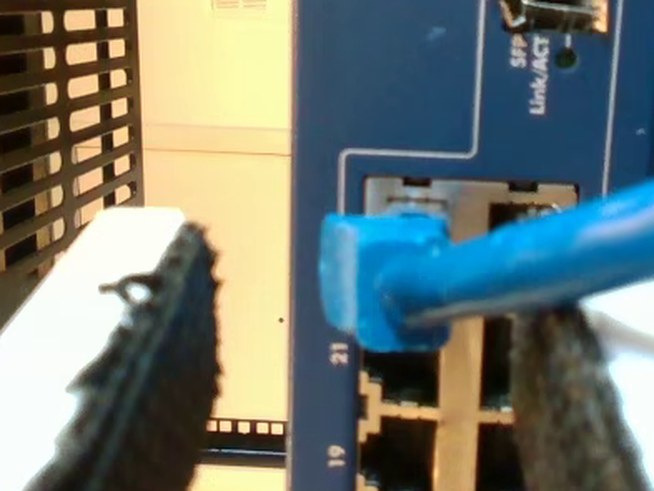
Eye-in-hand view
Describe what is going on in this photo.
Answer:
A blue cable with a blue plug is at a port on the dark blue front panel of a network device, which is turned on its side. Two dark, rough-textured gripper fingers are blurry in the foreground. Behind them are a pale surface and a dark slotted grille.
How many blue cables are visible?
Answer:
There is one blue cable.
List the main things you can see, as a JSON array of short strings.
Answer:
["blue cable with plug", "dark blue network panel", "network ports", "gripper fingers", "dark slotted grille", "pale surface"]
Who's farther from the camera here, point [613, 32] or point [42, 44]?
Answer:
point [42, 44]
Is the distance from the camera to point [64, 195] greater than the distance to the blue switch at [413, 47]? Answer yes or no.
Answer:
yes
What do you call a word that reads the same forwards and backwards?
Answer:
A palindrome
